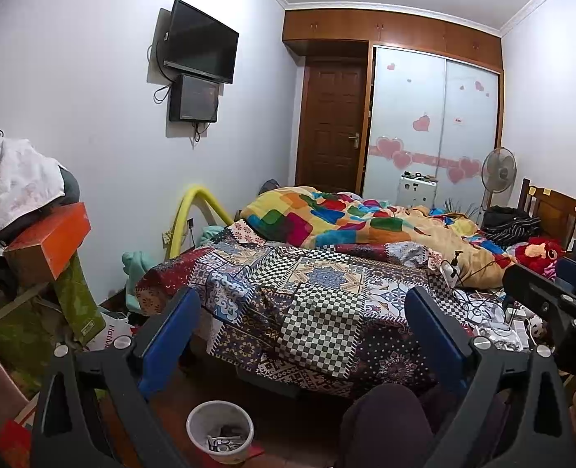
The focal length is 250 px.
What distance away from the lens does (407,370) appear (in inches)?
20.47

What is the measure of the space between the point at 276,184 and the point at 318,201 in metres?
1.34

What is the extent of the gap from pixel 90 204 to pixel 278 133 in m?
2.31

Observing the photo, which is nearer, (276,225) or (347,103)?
(276,225)

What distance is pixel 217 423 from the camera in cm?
62.0

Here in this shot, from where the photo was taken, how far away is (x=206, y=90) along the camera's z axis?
137.9cm

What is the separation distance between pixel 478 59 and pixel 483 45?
0.698 ft

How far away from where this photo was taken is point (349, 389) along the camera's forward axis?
21.60 inches

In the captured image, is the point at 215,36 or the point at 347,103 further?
the point at 347,103

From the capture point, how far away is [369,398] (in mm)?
366

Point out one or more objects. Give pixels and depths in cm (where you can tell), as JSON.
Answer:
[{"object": "white bin", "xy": [220, 431]}, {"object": "bed", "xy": [302, 291], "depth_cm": 70.7}, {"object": "colourful blanket", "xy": [343, 217], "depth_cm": 123.4}]

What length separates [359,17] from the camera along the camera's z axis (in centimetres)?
188.7

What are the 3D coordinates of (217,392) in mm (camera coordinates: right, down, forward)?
(-276, 605, 802)

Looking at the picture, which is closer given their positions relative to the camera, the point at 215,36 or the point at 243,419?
the point at 243,419

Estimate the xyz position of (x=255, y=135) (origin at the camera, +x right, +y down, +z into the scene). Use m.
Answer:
(-0.320, -0.949, 2.312)

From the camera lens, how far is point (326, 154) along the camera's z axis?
10.420 ft

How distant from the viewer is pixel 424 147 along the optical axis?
7.241 ft

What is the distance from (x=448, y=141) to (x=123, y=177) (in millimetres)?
2774
